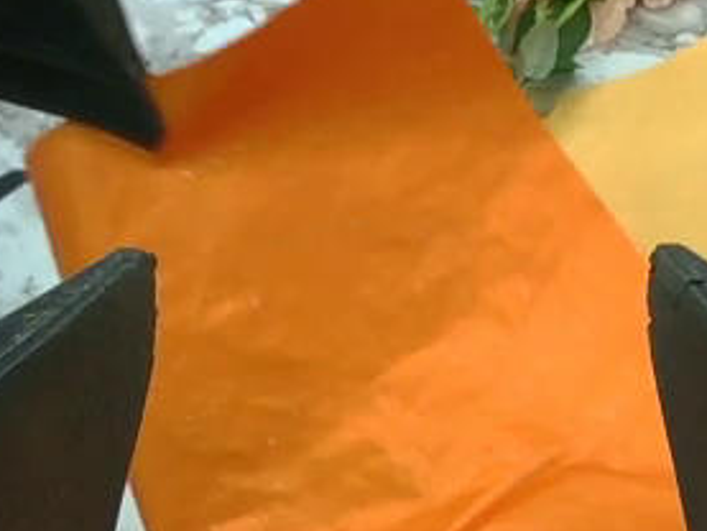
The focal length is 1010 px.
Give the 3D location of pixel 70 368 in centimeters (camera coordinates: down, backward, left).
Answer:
(1.1, -11.9, 3.2)

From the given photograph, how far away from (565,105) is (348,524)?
28.1 centimetres

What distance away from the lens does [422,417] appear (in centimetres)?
49.0

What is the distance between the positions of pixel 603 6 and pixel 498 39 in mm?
71

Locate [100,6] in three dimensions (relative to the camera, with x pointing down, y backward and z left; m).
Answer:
(-0.105, -0.403, 0.101)

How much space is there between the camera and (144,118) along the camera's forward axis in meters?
0.432

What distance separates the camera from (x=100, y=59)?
1.353 ft

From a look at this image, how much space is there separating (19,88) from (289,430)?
20.1cm

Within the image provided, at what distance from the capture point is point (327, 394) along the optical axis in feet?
1.645

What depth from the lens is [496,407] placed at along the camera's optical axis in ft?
1.581

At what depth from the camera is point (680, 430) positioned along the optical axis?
0.128 meters

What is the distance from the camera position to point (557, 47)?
1.982 ft

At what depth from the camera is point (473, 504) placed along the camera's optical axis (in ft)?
1.519

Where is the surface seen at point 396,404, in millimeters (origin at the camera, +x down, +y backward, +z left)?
(66, -494, -22)

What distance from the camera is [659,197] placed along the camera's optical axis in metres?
0.543

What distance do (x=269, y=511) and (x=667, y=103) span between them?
318 millimetres
